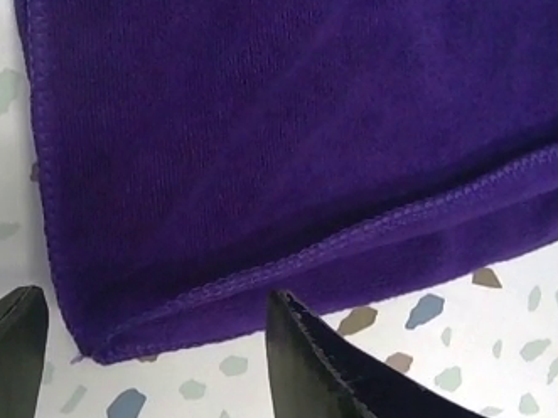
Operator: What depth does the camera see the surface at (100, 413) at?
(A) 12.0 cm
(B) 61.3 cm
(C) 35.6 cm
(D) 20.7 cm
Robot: (D) 20.7 cm
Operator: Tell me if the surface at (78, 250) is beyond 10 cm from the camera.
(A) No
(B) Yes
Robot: (B) Yes
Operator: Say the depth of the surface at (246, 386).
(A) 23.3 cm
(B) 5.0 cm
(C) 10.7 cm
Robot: (A) 23.3 cm
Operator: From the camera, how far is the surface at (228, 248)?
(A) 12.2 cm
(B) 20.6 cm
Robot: (B) 20.6 cm
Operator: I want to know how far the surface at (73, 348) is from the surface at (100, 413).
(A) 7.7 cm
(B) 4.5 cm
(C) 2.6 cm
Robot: (C) 2.6 cm
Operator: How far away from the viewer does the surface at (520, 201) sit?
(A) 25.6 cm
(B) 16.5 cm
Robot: (A) 25.6 cm
